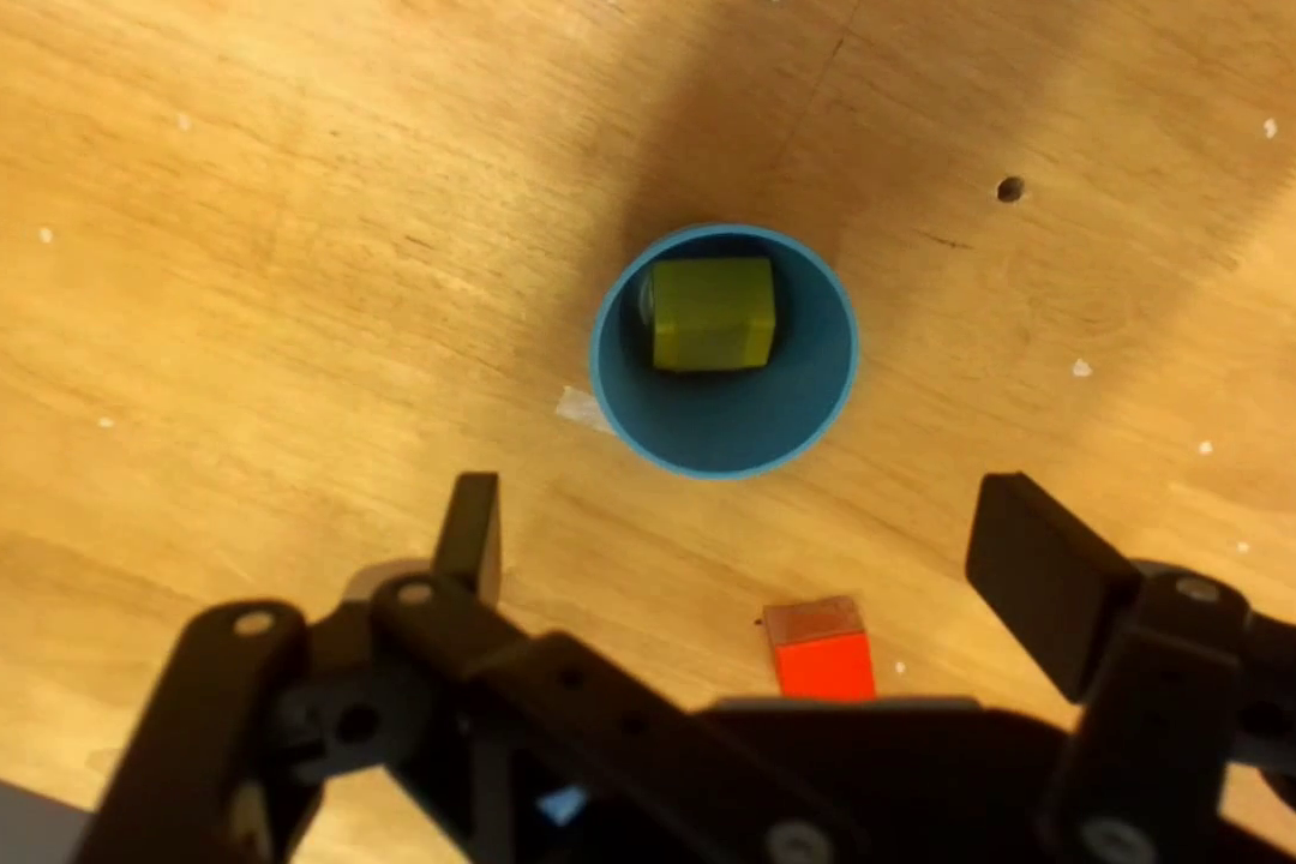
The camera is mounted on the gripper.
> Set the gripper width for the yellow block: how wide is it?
1.8 inches
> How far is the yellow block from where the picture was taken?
12.3 inches
